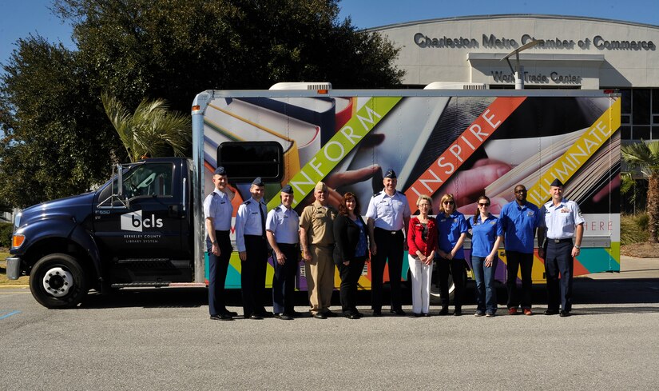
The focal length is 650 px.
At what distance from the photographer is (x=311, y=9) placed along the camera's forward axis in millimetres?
17625

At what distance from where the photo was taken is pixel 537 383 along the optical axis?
551cm

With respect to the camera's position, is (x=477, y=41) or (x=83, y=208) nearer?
(x=83, y=208)

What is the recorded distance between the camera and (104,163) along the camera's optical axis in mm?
18234

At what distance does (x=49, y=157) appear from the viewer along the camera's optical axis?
707 inches

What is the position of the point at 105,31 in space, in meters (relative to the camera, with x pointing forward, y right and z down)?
(17.05, -5.86, -4.27)

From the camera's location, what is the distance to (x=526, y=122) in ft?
31.6

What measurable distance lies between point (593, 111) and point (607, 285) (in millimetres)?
4274

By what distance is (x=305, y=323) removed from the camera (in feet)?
27.7

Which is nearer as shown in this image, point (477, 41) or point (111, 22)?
point (111, 22)

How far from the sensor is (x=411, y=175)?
9469mm

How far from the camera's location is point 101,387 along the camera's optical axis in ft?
18.0

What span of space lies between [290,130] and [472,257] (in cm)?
314

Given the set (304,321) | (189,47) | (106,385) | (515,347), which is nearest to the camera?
(106,385)

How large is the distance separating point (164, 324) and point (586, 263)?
6048mm

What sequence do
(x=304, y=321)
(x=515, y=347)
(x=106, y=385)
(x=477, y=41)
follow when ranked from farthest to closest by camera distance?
(x=477, y=41) > (x=304, y=321) > (x=515, y=347) > (x=106, y=385)

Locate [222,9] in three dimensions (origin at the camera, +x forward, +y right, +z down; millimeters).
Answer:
(16344, -2677, -4655)

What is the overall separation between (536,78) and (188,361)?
26.1m

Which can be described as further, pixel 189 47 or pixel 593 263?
pixel 189 47

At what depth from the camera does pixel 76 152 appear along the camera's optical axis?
57.6 ft

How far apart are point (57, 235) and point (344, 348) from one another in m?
4.89

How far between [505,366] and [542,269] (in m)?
3.80

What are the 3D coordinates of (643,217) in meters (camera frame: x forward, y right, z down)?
(19.84, 9.53, 0.68)
